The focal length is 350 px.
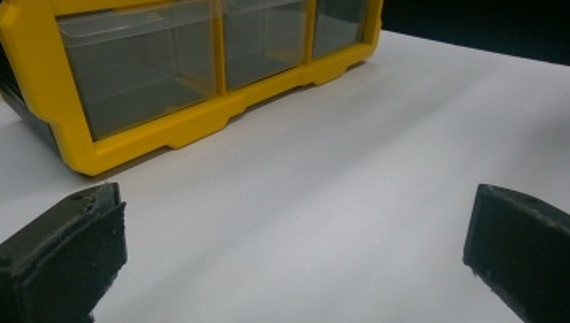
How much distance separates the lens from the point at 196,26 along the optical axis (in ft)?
0.855

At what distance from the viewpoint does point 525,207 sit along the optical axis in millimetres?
68

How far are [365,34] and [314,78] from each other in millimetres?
120

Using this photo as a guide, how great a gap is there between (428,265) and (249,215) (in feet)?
0.357

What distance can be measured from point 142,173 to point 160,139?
0.029 metres

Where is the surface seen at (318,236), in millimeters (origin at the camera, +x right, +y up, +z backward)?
(20, -46, -213)

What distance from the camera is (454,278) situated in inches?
7.62

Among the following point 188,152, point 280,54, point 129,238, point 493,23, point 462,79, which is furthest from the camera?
point 493,23

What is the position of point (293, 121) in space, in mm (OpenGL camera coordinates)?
(7, 36, -328)

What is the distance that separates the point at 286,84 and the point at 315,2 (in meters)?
0.083

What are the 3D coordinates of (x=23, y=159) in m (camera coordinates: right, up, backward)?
(-0.202, 0.002, -0.257)

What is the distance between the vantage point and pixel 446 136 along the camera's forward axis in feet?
1.053

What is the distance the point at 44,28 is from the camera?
0.578 ft

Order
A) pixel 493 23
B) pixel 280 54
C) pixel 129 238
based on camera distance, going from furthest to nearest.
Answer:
pixel 493 23 > pixel 280 54 > pixel 129 238

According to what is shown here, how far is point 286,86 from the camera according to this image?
1.185ft

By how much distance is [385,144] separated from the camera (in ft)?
1.001

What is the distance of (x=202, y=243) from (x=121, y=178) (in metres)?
0.090

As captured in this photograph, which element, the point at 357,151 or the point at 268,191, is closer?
the point at 268,191

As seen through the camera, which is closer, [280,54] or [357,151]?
[357,151]

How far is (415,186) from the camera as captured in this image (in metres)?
0.258

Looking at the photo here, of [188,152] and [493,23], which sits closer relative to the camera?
[188,152]

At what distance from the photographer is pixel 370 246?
0.685 ft

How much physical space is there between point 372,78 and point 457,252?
0.871ft
